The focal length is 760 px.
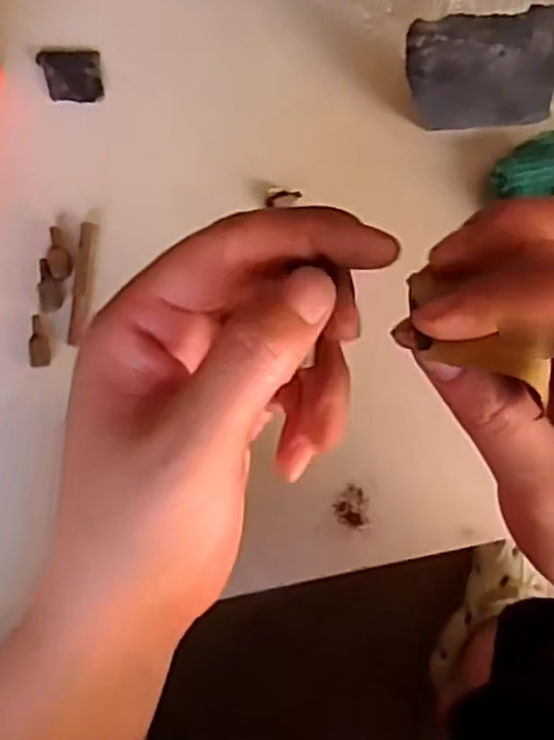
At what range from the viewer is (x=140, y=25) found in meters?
0.451

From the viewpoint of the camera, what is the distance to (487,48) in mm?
404

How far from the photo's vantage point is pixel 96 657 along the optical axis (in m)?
0.216

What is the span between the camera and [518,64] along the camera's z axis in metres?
0.406

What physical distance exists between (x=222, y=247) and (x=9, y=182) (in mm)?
276

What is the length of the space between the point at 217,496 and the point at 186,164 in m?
0.301

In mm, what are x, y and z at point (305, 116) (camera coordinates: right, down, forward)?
(18, -152, 452)

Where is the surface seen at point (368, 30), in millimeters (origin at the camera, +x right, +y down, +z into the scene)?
(55, -201, 444)

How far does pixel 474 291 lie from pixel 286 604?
603mm

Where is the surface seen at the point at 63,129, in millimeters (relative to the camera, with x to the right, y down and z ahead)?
(-122, -139, 445)

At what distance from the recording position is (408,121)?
0.453 m

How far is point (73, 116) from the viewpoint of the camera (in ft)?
1.464

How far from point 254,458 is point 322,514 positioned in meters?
0.053

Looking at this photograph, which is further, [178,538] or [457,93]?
[457,93]

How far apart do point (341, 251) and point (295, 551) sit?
26.6cm

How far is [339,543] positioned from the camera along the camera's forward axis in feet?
1.429

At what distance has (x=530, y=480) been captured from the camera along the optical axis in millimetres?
208

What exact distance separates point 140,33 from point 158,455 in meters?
0.342

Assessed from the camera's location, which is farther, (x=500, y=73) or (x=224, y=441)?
(x=500, y=73)

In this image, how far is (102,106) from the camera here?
0.448m
